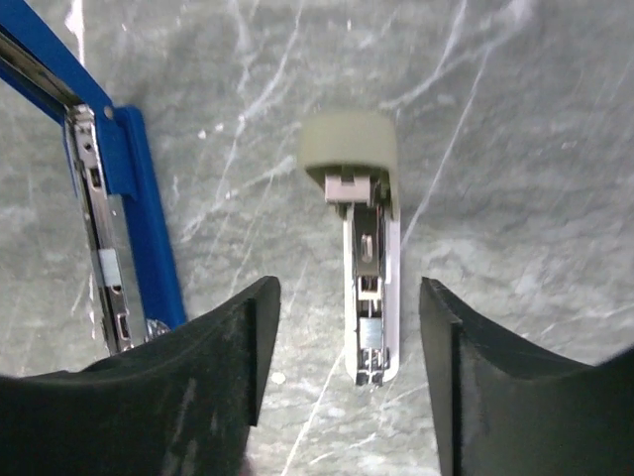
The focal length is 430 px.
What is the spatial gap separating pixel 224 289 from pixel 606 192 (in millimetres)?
216

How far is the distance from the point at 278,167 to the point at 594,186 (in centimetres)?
16.7

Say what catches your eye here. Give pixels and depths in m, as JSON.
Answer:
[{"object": "beige bar", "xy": [349, 149], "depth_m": 0.114}]

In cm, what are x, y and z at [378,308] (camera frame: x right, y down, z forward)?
(3.2, 3.6, 21.5)

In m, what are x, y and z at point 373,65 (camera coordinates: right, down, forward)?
(0.030, -0.089, 0.219)

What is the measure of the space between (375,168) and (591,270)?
16.6 centimetres

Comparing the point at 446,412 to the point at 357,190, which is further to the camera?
the point at 357,190

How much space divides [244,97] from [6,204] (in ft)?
0.525

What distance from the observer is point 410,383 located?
0.243 m

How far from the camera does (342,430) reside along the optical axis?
0.844 feet

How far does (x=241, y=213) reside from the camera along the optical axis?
24.7cm

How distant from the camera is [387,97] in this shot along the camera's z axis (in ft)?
0.724

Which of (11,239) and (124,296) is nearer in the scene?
(124,296)

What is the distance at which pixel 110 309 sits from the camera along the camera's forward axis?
237 millimetres

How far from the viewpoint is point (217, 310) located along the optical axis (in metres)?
0.116

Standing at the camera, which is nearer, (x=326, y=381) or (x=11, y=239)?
(x=326, y=381)

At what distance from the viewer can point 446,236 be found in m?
0.226

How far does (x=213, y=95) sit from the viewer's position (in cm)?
23.9
